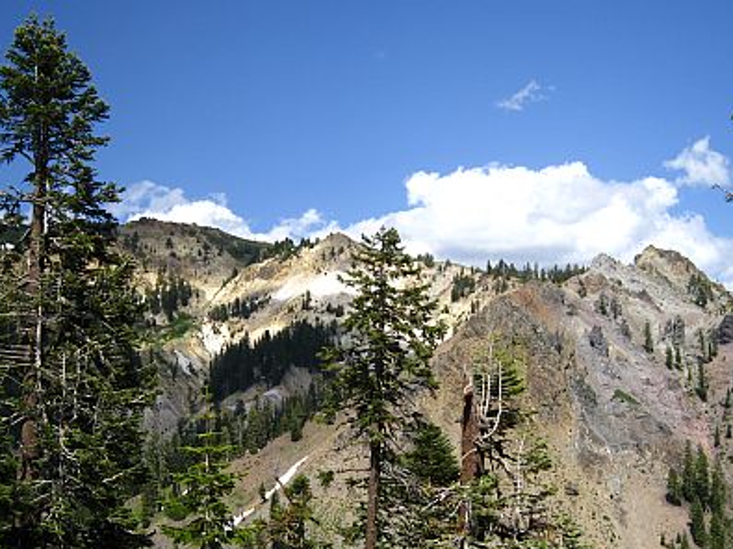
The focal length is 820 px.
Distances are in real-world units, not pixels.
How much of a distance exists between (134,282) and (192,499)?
8.95m

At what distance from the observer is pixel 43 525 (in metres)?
17.7

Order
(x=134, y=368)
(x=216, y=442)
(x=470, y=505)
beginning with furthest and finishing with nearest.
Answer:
(x=134, y=368) → (x=216, y=442) → (x=470, y=505)

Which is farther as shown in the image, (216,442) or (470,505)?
(216,442)

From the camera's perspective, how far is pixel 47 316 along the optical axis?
19154 millimetres

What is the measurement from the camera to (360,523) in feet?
78.4

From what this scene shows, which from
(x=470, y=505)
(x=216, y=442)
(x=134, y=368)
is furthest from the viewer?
(x=134, y=368)

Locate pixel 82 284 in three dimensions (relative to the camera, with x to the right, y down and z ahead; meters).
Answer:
(-6.87, 0.25, 19.79)

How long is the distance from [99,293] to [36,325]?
1984 mm

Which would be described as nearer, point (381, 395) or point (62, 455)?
point (62, 455)

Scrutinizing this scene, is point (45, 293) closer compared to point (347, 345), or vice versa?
point (45, 293)

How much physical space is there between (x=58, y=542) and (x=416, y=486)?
29.3 ft

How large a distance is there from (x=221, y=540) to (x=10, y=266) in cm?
852

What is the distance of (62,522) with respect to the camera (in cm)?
1825

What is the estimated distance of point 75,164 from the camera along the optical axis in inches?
786

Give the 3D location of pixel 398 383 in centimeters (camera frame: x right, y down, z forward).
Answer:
(83, 288, 2160)

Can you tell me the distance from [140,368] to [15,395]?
4.99 m

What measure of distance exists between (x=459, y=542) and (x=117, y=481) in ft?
28.1

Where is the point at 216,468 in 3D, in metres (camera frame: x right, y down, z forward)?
(-3.34, 4.31, 18.06)

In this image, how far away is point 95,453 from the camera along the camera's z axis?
18.2 metres

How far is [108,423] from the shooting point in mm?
19305

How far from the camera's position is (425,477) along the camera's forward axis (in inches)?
1052

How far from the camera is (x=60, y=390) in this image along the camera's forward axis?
18.7 m
